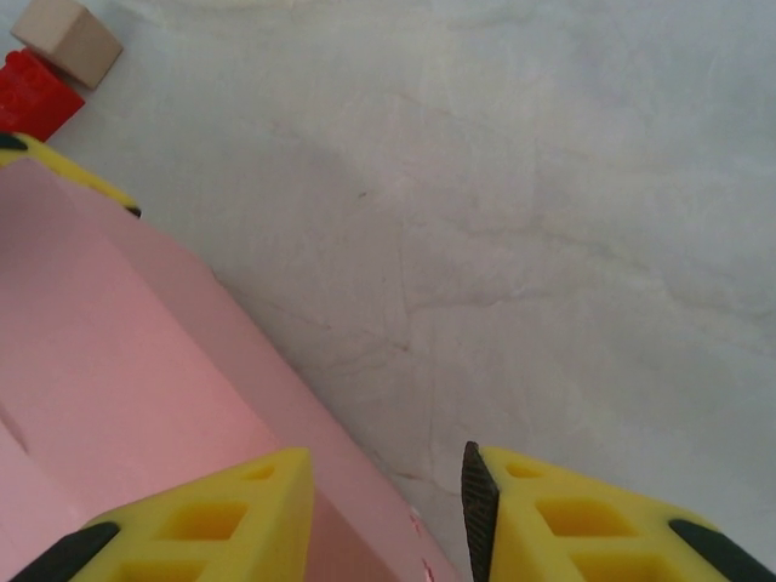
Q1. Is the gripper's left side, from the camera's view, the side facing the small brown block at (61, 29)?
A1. Yes.

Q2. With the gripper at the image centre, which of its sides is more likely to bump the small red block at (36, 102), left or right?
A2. Left.

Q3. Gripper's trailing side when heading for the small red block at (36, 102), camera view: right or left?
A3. Right.

